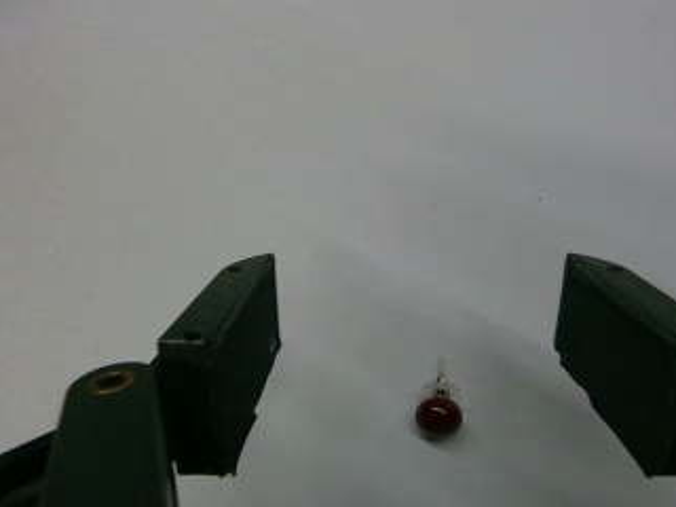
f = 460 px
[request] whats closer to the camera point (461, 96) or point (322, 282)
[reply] I'd say point (322, 282).
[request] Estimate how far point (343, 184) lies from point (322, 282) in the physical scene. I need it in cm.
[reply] 3.7 centimeters or so.
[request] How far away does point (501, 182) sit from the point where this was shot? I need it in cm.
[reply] Somewhere near 15.0 centimeters.
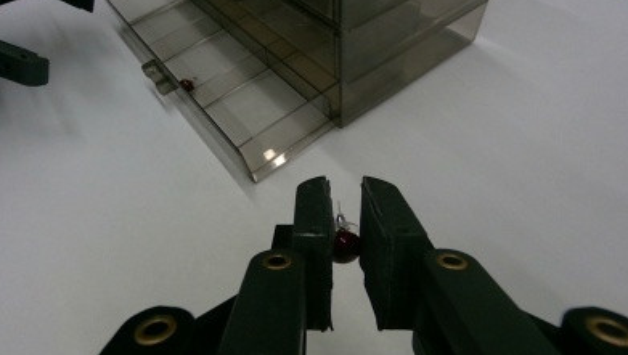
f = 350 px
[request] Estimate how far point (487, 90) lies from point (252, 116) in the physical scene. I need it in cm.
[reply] 16.1 centimeters or so.
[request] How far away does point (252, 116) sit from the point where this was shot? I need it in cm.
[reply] Somewhere near 24.1 centimeters.
